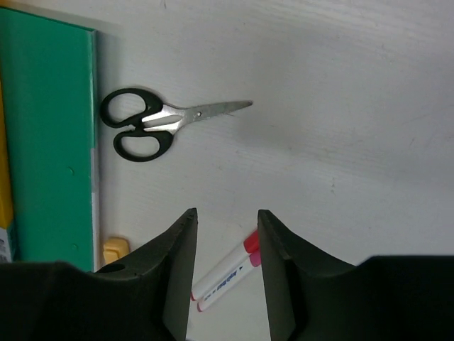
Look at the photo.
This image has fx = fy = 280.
Operator: Rejecting the object shown higher in the frame, which of the markers located at x=226, y=274 or the scissors located at x=152, y=126 would be chosen?
Robot: The markers.
Operator: If one arm comes in from the left edge of the photo and another from the right, which arm is farther from the teal folder located at x=46, y=142, left or right?
Robot: Right.
Operator: Taking image rows numbered from the bottom, is the row of the teal folder located at x=46, y=142 minus the row of the markers located at x=226, y=274 negative or positive?
Robot: Positive.
Operator: If a flashlight at the teal folder located at x=46, y=142 were aimed straight at the markers located at x=226, y=274, which way across the photo would its beam point, right or left?
Robot: Right.
Operator: Turn this photo upside down. Is the gripper then to the right or left of the scissors located at x=152, y=126?
Robot: Left.
Operator: Using only one horizontal arrow key, which one, right or left, walks a crosshair from the scissors located at x=152, y=126 onto the markers located at x=226, y=274?
Robot: Right.
